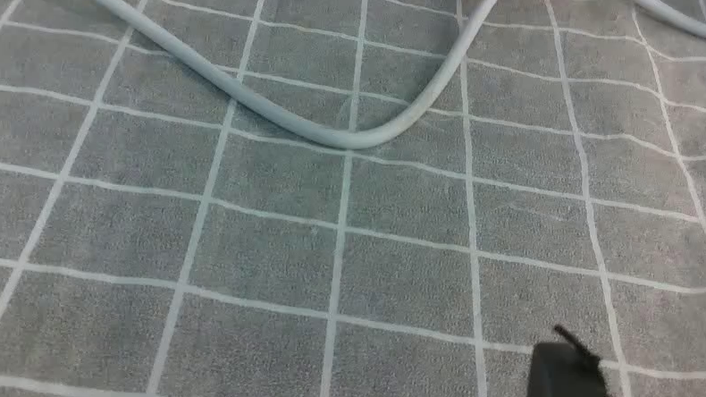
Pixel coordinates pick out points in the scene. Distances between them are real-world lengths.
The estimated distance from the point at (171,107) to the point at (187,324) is 9.7 centimetres.
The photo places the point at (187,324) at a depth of 24.2 centimetres.
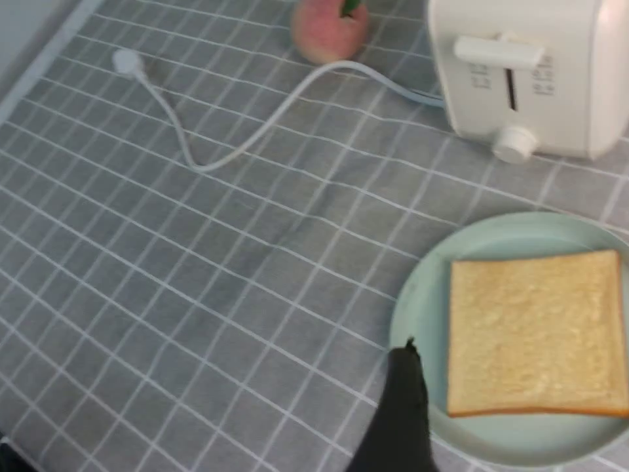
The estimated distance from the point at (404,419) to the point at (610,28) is 32.7 centimetres.
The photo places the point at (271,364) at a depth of 49.3 centimetres.
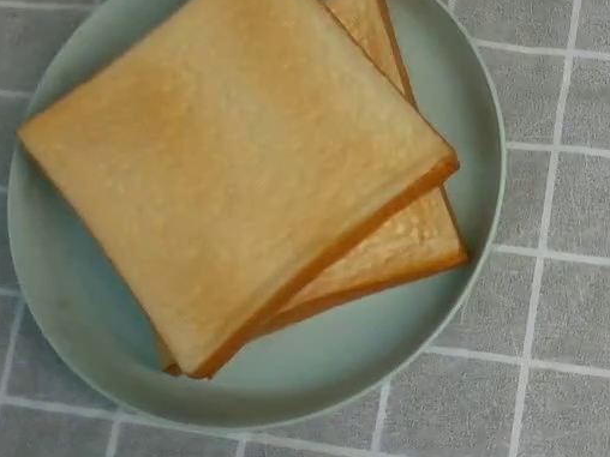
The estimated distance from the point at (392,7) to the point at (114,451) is 19.2 centimetres.
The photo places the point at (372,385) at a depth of 36.0 centimetres.
